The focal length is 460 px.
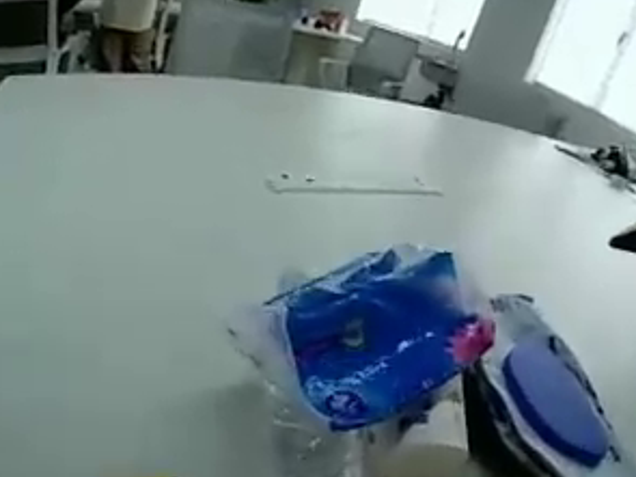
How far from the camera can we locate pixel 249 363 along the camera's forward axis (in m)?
0.30

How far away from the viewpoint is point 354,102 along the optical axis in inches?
44.27

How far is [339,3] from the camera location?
466.6 centimetres

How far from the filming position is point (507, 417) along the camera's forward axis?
240 mm

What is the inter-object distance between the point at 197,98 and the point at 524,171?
0.75 meters

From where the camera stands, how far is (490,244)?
1.862ft

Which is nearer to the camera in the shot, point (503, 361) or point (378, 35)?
point (503, 361)

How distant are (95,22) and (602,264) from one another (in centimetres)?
288.2

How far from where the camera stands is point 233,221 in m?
0.47

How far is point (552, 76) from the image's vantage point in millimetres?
2583

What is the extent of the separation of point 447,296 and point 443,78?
3104mm

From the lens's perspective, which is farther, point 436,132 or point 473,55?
point 473,55

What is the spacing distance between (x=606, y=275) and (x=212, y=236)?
1.842 feet

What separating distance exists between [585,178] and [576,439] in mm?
1189

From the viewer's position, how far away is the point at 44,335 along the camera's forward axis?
0.908 feet

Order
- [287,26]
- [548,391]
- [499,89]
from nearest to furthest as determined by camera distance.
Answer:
[548,391] < [287,26] < [499,89]

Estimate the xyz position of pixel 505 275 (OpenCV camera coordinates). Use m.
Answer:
(0.220, 0.042, 0.502)

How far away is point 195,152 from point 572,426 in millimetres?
552

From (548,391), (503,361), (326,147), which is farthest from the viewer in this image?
(326,147)

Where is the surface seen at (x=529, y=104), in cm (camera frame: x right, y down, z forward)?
(136.0, -92.9, 271.1)

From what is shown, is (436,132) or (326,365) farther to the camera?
(436,132)

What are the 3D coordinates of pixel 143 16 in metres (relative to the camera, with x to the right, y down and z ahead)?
(-1.080, -1.282, 2.297)

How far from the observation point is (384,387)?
215 millimetres
